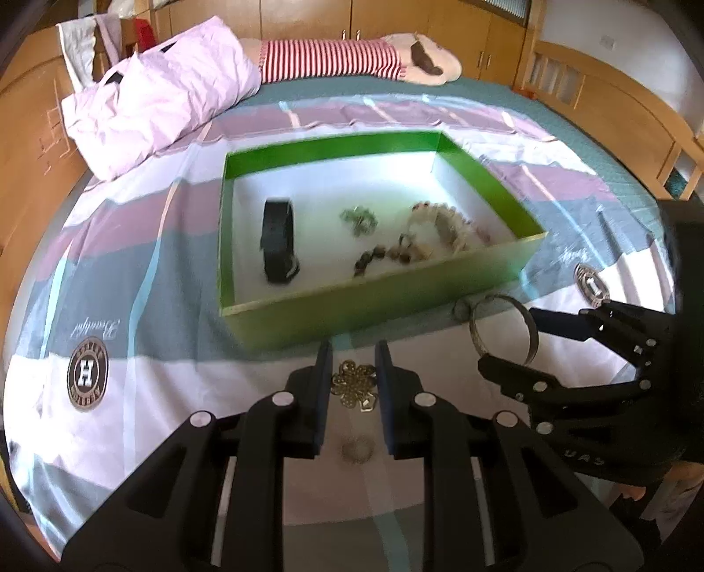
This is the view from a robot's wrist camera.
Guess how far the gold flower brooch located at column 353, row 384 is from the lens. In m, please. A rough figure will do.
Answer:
0.13 metres.
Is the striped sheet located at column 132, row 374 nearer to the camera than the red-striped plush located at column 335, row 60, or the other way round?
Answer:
The striped sheet.
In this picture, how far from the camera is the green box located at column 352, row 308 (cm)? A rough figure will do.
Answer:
19 centimetres.
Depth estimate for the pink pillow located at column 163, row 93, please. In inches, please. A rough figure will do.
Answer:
14 inches.
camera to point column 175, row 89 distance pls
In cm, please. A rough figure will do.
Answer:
38 centimetres.
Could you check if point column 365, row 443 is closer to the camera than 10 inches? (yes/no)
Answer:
Yes.
